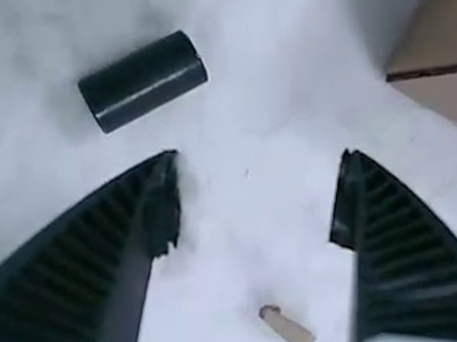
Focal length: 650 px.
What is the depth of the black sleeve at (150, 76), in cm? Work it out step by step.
True size ≈ 3.3 cm
Edge pixels: (90, 108), (196, 53)
Apparent size = √((196 - 90)² + (108 - 53)²) = 119 px
Distance = focal length × true size / apparent size = 650 × 3.3 / 119 = 18.0 cm
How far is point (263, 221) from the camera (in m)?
0.198
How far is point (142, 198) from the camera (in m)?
0.119
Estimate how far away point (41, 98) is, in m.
0.193
